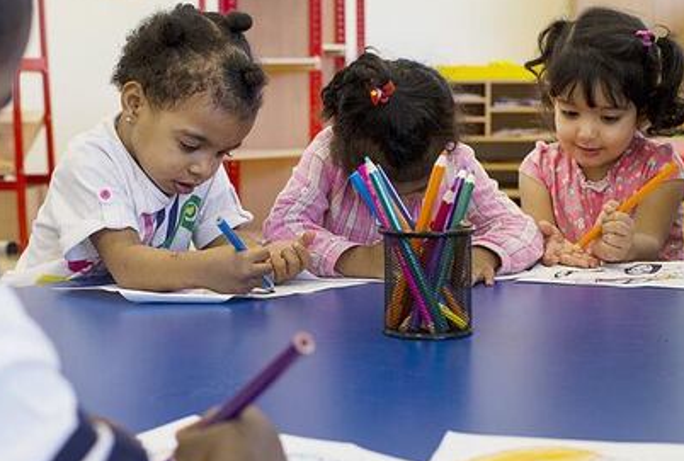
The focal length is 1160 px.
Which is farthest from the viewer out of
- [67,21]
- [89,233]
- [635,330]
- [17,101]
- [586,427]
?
[67,21]

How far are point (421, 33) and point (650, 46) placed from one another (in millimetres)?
4521

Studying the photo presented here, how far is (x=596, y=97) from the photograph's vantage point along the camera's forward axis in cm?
184

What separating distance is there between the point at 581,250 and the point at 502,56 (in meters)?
4.76

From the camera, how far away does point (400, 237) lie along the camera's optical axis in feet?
3.49

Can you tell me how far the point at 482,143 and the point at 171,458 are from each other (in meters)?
5.07

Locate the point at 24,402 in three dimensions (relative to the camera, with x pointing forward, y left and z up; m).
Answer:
(0.47, 0.13, -0.07)

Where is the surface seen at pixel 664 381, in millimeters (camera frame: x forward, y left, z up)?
(884, -245, -115)

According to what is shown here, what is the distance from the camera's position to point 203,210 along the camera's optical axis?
1696mm

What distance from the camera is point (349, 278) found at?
1.49 m

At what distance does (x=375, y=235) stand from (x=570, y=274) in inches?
15.3

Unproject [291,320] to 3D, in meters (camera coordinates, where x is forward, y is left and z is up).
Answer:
(1.17, 0.05, -0.09)

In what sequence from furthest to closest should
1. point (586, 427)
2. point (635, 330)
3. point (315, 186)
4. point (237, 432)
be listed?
point (315, 186), point (635, 330), point (586, 427), point (237, 432)

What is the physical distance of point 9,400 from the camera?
468mm

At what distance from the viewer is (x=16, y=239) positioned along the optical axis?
5257 millimetres

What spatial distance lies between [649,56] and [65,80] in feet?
16.6

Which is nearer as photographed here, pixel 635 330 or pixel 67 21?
pixel 635 330

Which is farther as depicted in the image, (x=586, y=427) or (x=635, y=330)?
(x=635, y=330)

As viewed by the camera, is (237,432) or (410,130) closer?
(237,432)

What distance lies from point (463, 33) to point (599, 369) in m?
5.49

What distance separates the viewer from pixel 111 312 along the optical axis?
124 cm

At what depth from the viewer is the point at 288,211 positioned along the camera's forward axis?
1.72 m

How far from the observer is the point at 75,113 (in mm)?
6491
